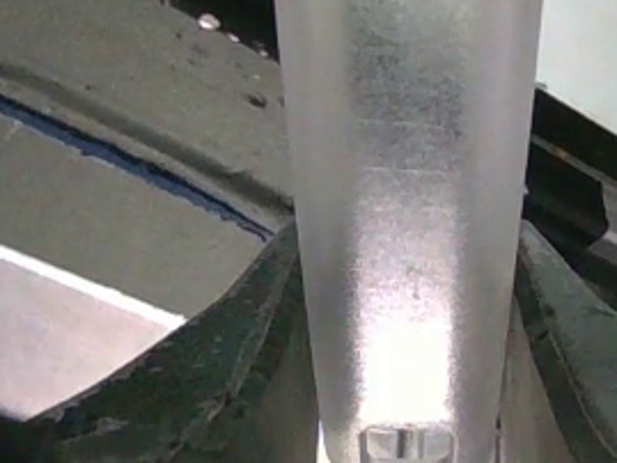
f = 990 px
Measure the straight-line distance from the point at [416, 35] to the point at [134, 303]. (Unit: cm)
26.8 centimeters
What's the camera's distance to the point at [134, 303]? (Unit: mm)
342 millimeters
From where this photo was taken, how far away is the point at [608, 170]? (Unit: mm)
293 millimeters
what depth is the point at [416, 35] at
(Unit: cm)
8.5 centimeters
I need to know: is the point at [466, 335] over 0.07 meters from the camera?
yes
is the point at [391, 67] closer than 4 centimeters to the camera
no
